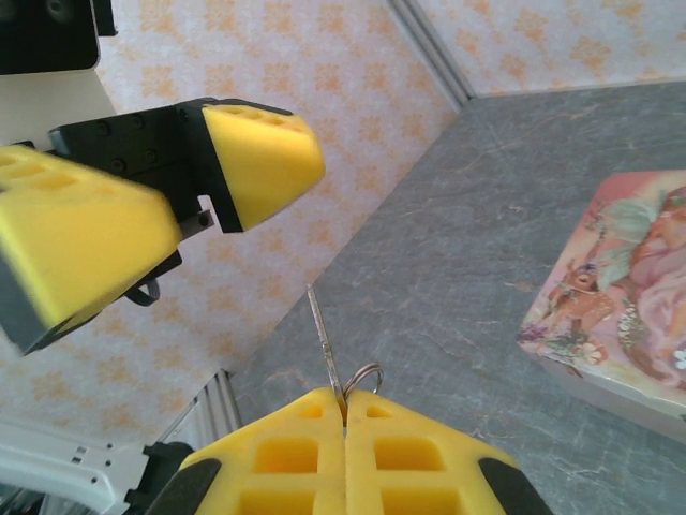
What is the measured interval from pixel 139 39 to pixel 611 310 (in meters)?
0.690

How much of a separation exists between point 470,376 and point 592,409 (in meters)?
0.119

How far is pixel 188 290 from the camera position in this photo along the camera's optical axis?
742 mm

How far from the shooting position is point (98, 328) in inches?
27.53

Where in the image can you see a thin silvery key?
(322,326)

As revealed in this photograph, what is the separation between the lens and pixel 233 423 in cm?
66.4

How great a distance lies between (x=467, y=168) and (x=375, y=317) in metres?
0.282

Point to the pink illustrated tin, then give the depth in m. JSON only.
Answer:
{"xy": [622, 321], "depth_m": 0.278}

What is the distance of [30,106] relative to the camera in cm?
15.6

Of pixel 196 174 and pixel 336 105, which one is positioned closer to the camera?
pixel 196 174

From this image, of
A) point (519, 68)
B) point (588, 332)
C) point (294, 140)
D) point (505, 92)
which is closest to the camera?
point (294, 140)

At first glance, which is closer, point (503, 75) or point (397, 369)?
point (397, 369)

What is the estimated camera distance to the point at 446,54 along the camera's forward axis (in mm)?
790

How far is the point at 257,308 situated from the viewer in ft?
2.642

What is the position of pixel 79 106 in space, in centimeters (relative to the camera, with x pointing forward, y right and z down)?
(16.9, -10.9, -6.0)

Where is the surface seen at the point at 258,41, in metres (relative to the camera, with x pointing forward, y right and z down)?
(0.682, -0.145, -0.348)

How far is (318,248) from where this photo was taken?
82.4 centimetres

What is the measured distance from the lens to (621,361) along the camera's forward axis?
0.263 meters
